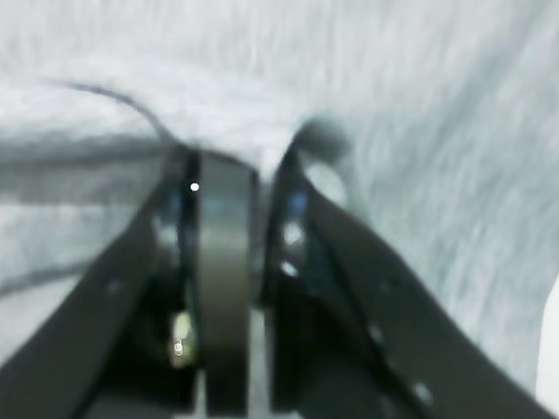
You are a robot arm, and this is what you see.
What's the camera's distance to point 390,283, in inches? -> About 3.4 inches.
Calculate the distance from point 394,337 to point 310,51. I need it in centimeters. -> Around 10.8 centimeters, point to point.
